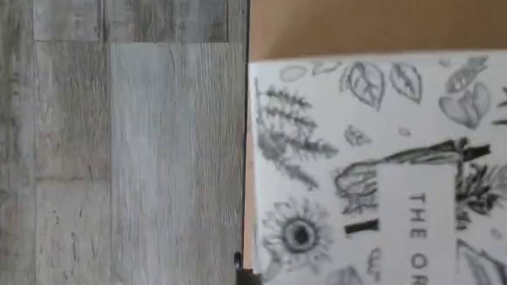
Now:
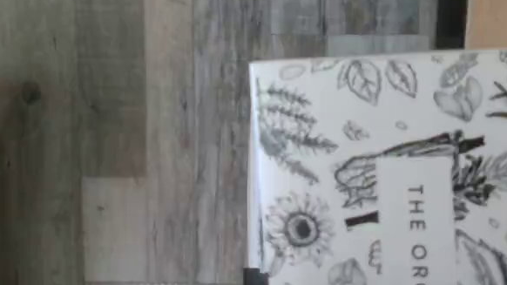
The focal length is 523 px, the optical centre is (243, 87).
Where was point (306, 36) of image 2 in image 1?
[81, 43]
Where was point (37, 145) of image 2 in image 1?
out of view
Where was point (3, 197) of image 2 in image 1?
out of view
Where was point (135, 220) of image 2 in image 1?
out of view
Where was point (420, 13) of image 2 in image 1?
[231, 14]
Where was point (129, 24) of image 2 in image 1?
out of view
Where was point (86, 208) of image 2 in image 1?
out of view
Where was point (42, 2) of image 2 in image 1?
out of view
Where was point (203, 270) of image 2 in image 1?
out of view
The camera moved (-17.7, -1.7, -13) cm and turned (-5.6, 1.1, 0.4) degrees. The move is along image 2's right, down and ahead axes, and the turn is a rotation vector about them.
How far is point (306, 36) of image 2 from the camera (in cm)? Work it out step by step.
Match in image 1: (81, 43)
Lens distortion: small
Corrected for the turn = (81, 43) rotated by (5.6, -1.1, -0.4) degrees = (67, -8)
Disparity in x = 67 - 306 = -239 px
Pixels from centre = 67 - 243 = -176 px
Depth = (focal length × move right - pixels from centre × move ahead) / disparity = (523 × (-17.7) - (-176) × (-13)) / (-239) = (-9257.1 - 2288) / (-239) = -11545.1 / (-239) = 48.3 cm
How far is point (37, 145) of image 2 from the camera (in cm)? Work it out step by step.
Match in image 1: out of view, so can't triangulate
Estimated depth ≈ 51.2 cm
